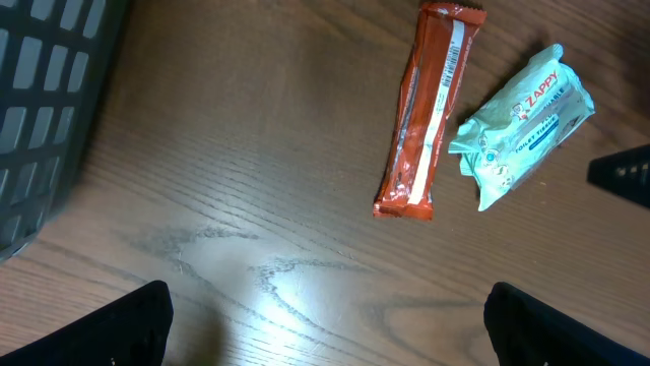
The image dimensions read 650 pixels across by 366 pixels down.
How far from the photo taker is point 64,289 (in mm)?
289

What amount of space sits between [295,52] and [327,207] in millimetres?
132

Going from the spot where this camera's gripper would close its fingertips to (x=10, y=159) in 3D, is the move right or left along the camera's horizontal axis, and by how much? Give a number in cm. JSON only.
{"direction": "left", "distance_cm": 17.2}

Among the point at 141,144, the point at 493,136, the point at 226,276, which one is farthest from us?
the point at 226,276

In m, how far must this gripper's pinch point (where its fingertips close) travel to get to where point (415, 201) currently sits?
0.194

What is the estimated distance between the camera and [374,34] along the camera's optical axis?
0.267 metres

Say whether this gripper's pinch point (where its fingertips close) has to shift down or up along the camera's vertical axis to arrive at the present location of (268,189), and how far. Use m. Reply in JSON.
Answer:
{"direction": "up", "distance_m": 0.029}

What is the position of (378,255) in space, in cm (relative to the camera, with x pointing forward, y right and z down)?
(30.3, 4.7, 6.6)

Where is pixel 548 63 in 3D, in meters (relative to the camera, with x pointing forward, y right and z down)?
(0.242, 0.164, -0.089)

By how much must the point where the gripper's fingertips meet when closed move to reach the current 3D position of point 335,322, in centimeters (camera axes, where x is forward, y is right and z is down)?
(21.8, 0.9, 9.8)

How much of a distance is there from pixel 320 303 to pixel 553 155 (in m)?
0.252

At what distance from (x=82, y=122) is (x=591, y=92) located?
16.51 inches

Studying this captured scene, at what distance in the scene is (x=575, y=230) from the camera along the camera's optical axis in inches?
12.24

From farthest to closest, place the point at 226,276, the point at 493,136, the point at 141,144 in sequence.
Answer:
the point at 226,276 > the point at 141,144 > the point at 493,136

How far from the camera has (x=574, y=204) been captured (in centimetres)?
30.6

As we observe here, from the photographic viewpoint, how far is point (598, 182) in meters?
0.194

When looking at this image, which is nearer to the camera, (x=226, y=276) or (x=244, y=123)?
(x=244, y=123)

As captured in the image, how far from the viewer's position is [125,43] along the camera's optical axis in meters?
0.255

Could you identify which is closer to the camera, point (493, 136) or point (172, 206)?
point (493, 136)

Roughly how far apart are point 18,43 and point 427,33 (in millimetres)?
248

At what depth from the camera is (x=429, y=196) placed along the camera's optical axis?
274 mm

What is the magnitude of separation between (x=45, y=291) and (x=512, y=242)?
0.427 meters

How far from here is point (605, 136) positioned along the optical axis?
0.295m

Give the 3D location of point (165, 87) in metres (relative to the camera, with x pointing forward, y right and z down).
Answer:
(0.264, -0.131, -0.077)

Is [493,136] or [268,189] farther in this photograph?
[268,189]

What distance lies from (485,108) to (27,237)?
351 millimetres

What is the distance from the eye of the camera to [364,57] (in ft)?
0.885
